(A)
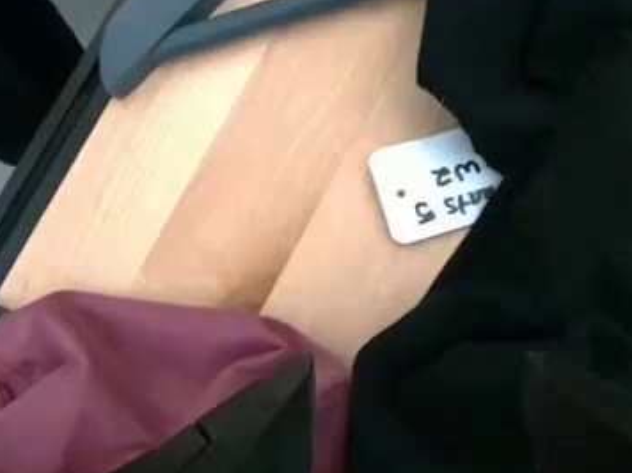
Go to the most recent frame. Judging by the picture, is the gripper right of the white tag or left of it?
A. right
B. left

B. left

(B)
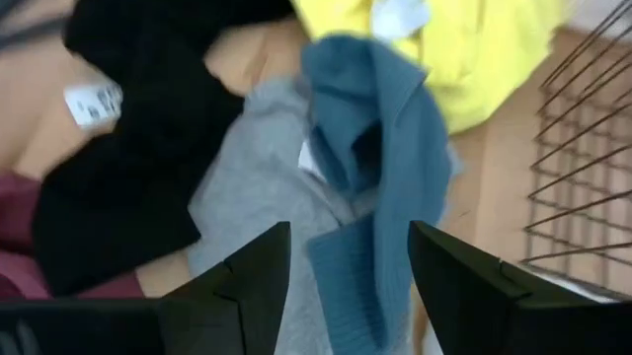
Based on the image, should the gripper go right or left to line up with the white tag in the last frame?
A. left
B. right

A. left

